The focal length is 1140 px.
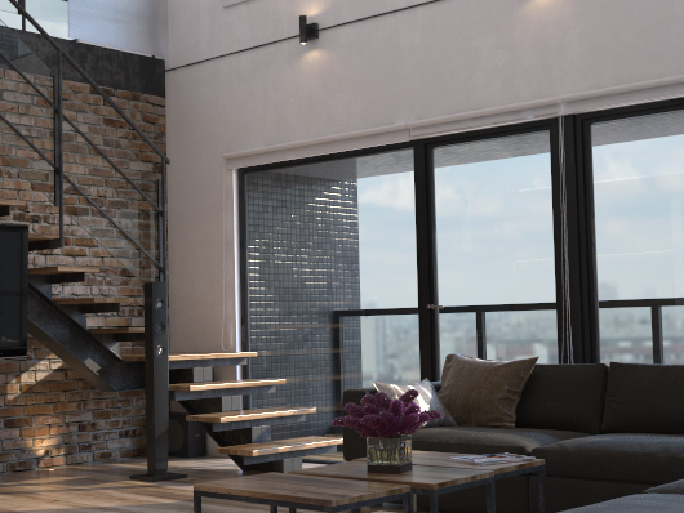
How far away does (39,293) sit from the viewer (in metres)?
6.98

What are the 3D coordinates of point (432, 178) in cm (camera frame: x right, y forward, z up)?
(56, 709, 48)

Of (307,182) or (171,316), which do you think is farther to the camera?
(171,316)

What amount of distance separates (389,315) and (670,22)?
2436 millimetres

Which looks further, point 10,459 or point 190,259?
point 190,259

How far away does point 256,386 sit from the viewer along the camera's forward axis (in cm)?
749

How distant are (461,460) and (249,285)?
3.76m

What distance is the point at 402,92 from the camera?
716 centimetres

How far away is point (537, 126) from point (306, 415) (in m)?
2.49

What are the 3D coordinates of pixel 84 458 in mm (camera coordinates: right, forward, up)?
(-1775, 7797, -1392)

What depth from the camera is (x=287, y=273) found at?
782 cm

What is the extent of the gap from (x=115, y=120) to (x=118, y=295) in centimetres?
127

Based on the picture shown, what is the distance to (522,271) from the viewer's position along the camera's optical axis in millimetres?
6678

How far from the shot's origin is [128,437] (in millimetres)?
8108

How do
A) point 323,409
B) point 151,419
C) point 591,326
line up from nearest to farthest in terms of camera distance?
point 591,326 → point 151,419 → point 323,409

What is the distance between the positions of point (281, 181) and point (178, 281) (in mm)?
1193

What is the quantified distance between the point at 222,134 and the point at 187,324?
4.62ft

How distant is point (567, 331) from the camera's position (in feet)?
21.1

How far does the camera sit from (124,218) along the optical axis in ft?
22.8

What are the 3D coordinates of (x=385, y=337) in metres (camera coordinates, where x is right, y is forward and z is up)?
(0.27, 7.27, -0.51)

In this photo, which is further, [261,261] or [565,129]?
[261,261]

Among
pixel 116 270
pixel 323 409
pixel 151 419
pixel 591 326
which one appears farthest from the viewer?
pixel 116 270

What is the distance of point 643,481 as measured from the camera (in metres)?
4.79
